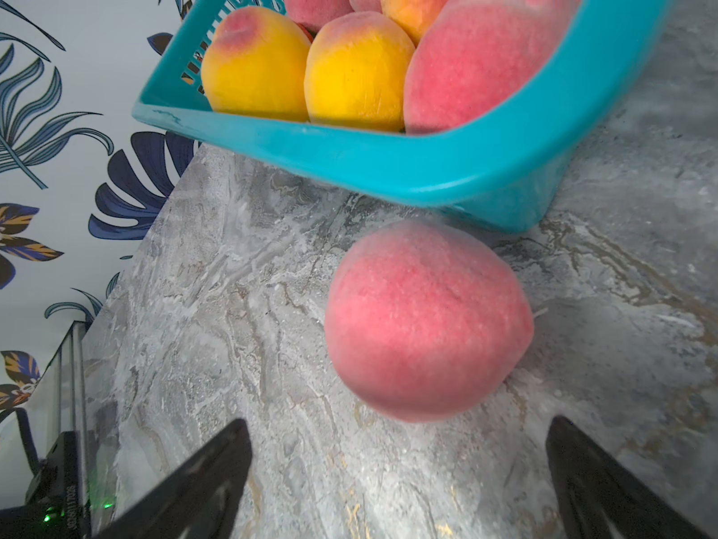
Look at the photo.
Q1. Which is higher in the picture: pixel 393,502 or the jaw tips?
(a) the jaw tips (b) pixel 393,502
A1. (a) the jaw tips

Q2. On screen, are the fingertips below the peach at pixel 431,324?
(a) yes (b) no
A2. (a) yes

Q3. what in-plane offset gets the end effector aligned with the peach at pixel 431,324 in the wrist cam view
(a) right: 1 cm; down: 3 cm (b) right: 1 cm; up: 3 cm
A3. (b) right: 1 cm; up: 3 cm

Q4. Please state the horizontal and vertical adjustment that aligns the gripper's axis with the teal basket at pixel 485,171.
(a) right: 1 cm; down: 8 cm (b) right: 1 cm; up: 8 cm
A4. (b) right: 1 cm; up: 8 cm

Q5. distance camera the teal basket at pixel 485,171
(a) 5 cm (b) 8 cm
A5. (a) 5 cm

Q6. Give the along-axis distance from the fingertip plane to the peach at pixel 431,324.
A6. 1 cm.

